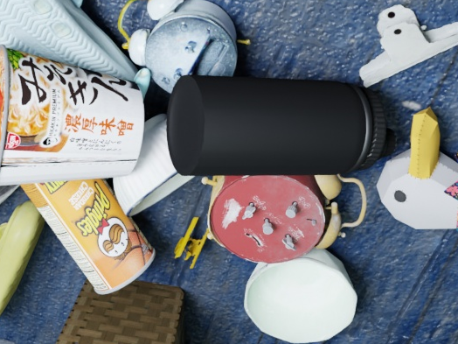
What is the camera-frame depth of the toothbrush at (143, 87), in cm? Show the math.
Edges: (144, 67), (129, 172)
Physical size across the view ≈ 10.3 cm
Size in the image = √((144 - 129)² + (172 - 67)²) = 106 px
Focal length ≈ 800 px
Depth = focal length · physical size / size in the image = 800 · 10.3 / 106 = 77.7 cm
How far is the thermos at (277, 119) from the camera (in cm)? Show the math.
Edges: (167, 125), (385, 125)
Physical size across the view ≈ 19.4 cm
Size in the image = 385 - 167 = 218 px
Depth = focal length · physical size / size in the image = 800 · 19.4 / 218 = 71.2 cm
